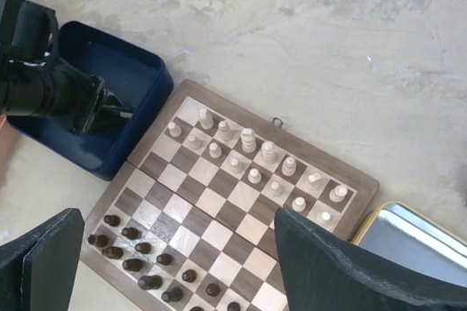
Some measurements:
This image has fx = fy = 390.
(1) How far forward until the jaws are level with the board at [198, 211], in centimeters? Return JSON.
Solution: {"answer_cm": 19.1}
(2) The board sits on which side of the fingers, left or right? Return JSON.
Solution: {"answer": "right"}
